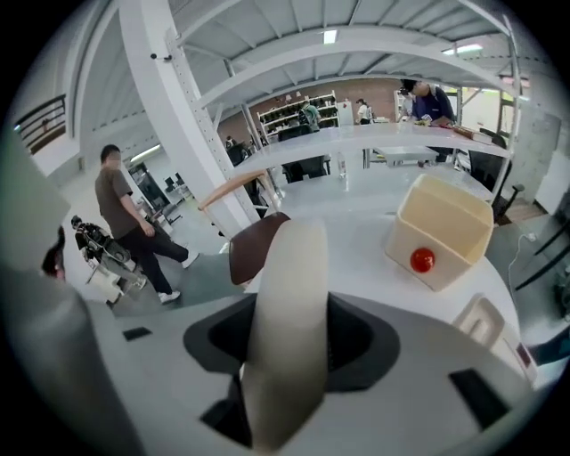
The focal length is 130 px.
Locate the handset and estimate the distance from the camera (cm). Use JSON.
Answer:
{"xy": [286, 320], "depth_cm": 8.3}

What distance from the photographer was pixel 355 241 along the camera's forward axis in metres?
0.23

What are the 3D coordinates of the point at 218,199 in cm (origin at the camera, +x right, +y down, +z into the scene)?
(-38.8, -15.5, 66.7)

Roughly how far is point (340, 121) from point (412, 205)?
5.70 m

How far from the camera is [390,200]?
0.73m

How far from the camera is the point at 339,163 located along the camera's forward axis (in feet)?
3.54

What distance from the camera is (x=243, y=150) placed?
3.351 ft

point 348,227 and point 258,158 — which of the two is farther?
point 258,158

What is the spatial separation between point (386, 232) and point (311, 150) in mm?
534

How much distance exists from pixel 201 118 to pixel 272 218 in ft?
2.24

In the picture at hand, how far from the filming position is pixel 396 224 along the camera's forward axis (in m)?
0.15

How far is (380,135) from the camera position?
493 millimetres

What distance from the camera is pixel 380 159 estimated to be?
5.332ft

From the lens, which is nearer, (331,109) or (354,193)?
(354,193)

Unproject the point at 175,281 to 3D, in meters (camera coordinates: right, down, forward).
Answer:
(-1.390, 0.660, 1.273)

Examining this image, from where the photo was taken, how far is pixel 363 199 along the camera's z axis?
818 mm

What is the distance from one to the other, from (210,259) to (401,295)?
1.65 metres

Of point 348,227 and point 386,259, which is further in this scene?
point 348,227
